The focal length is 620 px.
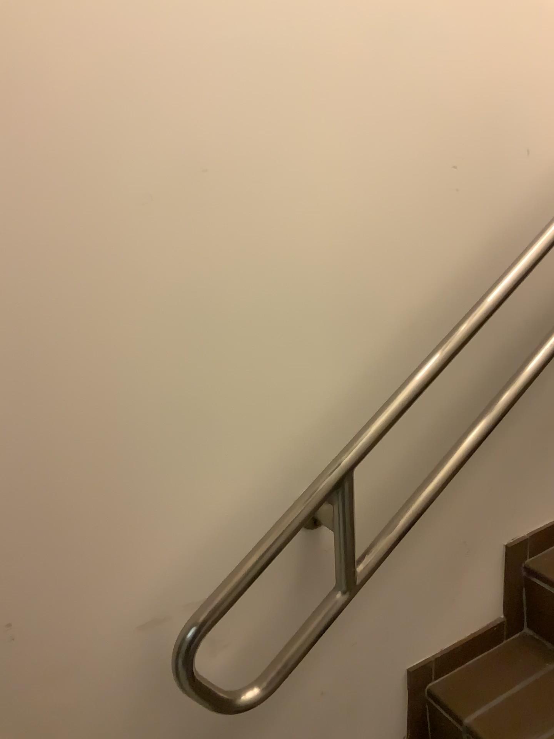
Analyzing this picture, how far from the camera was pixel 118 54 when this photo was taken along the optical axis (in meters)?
0.73

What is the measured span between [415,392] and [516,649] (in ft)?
2.17

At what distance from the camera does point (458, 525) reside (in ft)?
4.03

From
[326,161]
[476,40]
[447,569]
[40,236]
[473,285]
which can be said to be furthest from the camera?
[447,569]

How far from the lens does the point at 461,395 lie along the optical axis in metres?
1.15

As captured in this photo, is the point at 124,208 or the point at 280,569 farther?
the point at 280,569

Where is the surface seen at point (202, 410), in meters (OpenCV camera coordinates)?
(-0.11, 0.07, 0.89)

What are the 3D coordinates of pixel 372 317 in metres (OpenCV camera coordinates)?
(0.16, -0.07, 1.01)

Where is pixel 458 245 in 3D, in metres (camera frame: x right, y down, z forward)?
(0.32, -0.20, 1.07)

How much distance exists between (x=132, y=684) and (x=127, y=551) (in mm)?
220

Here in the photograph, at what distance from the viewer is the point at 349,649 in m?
1.14

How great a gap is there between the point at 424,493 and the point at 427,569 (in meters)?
0.26

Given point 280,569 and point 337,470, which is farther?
point 280,569

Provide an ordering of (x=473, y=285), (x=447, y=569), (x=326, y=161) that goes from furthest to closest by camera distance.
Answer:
(x=447, y=569)
(x=473, y=285)
(x=326, y=161)

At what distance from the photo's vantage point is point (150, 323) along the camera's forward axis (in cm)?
82

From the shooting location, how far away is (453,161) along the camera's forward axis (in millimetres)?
1029

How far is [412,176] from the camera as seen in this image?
99 centimetres

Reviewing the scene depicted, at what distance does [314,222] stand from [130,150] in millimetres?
290

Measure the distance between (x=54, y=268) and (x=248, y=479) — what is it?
1.39 ft

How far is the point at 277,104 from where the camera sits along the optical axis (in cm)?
85

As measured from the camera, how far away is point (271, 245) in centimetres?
89

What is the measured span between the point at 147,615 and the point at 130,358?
389 mm

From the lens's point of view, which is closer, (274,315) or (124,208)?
(124,208)
